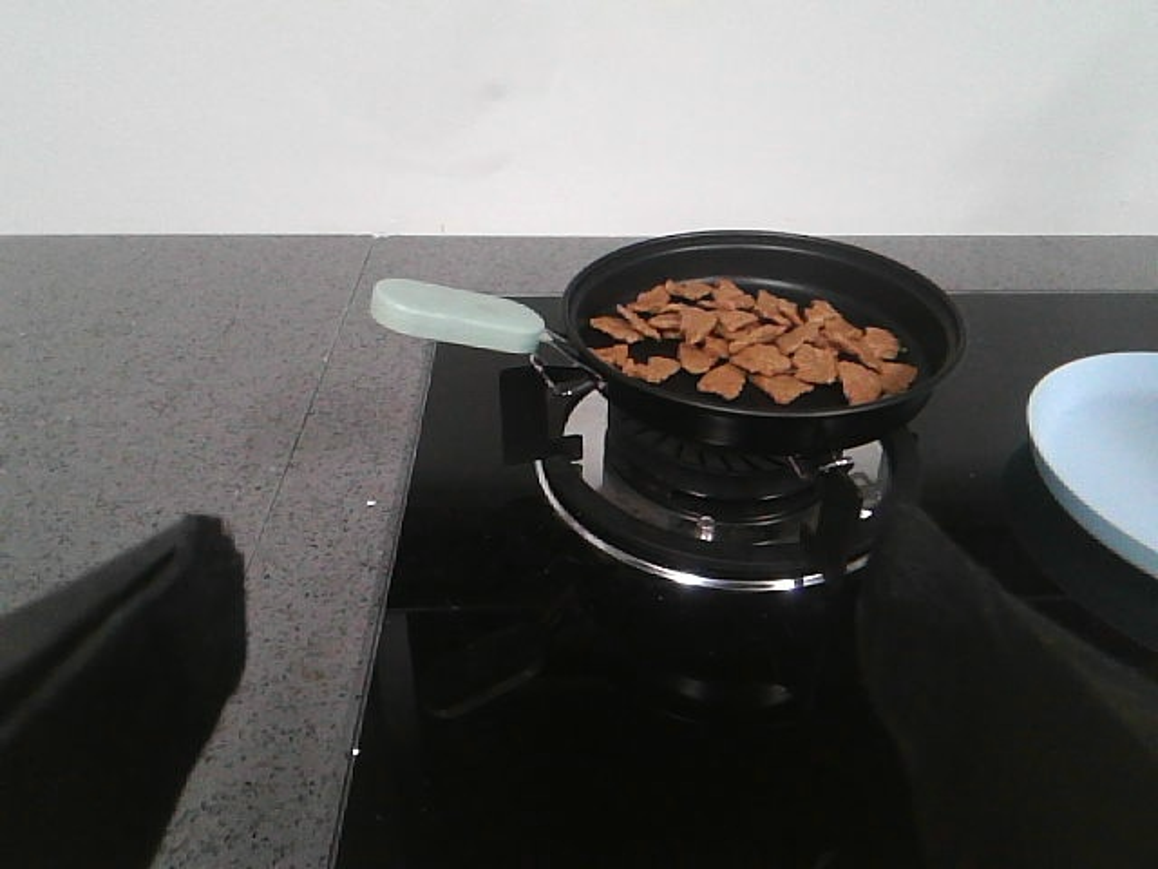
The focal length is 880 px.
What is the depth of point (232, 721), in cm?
31.1
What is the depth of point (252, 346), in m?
0.521
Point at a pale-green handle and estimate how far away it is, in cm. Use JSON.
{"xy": [417, 308], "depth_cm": 31.2}
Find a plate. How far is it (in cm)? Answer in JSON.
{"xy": [1095, 406], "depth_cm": 44.0}
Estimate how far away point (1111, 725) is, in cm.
7.0
